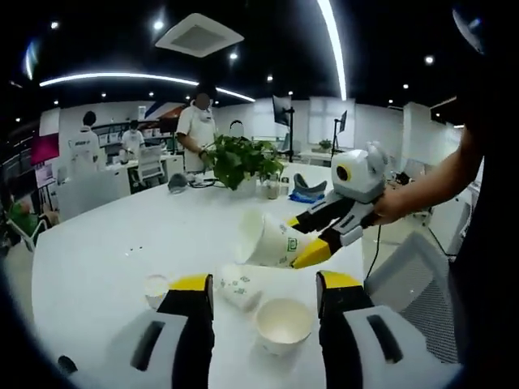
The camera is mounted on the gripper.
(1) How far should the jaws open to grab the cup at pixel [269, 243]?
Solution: 7.5 cm
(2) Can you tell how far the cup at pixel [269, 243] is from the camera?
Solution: 18.0 cm
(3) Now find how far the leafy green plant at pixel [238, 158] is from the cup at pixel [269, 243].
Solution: 61.7 cm
